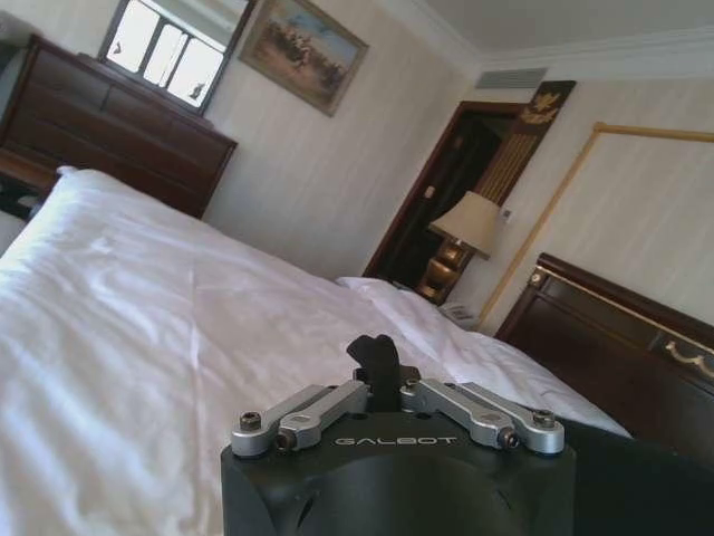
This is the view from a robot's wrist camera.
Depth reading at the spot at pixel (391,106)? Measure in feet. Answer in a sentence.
I'd say 12.0 feet.

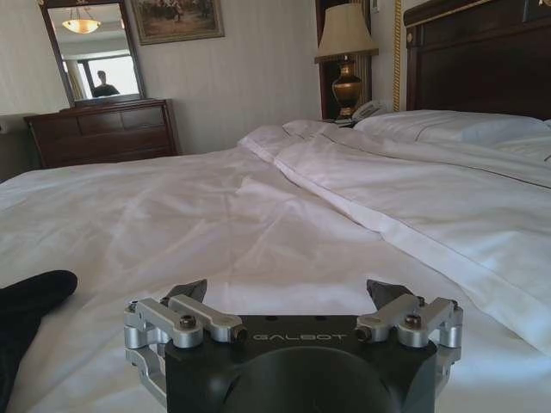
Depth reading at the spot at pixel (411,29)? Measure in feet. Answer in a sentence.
I'd say 5.9 feet.

